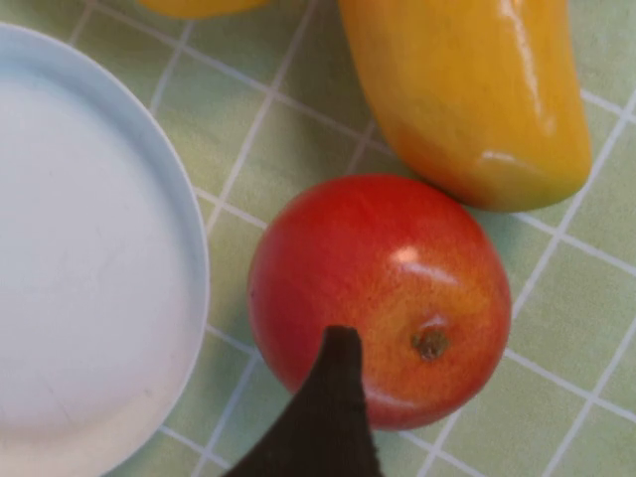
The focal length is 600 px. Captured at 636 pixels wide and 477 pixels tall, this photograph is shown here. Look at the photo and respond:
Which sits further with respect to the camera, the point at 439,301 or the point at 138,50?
the point at 138,50

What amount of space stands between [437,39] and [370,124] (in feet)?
0.219

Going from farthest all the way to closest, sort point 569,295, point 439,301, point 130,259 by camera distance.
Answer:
1. point 130,259
2. point 569,295
3. point 439,301

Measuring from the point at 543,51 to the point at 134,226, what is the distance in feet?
0.532

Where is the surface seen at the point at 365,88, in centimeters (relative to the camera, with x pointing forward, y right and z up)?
(19.0, 1.6, 5.0)

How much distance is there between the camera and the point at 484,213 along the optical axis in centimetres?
22.5

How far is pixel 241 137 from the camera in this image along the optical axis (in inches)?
9.29

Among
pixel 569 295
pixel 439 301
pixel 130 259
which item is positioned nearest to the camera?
pixel 439 301

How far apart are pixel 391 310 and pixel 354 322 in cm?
1.1

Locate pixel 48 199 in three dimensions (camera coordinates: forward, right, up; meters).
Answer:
(0.247, -0.109, 0.019)

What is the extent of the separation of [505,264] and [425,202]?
68 mm

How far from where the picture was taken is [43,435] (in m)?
0.255

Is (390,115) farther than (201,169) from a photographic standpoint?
No

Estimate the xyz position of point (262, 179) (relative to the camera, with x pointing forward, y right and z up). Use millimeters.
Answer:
(236, -20, 26)

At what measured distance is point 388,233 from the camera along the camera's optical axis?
16.8 centimetres

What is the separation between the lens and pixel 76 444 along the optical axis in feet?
0.818

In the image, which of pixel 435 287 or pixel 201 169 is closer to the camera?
pixel 435 287

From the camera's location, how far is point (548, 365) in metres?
0.228

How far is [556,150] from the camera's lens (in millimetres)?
167

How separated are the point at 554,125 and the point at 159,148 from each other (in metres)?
0.139

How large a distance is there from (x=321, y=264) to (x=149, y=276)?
0.336 feet

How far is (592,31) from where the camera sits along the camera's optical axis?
0.213 meters

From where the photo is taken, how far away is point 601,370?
0.225 metres
